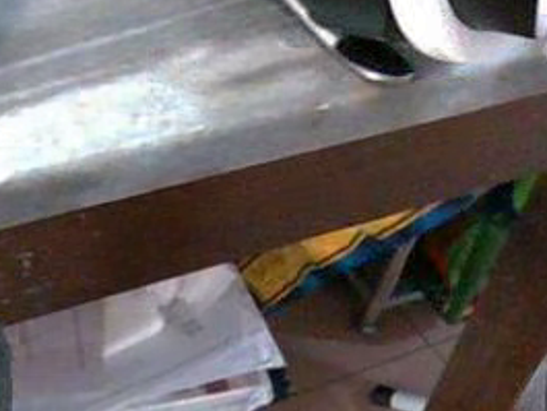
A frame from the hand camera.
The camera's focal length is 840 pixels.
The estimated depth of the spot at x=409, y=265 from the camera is 1100 mm.
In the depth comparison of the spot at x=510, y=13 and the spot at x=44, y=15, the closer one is the spot at x=510, y=13.
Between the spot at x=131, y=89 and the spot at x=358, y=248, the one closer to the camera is the spot at x=131, y=89.
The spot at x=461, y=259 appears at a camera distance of 1033 mm.
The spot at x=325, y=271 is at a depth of 919 mm.
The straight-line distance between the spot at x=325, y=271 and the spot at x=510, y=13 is 731 mm.
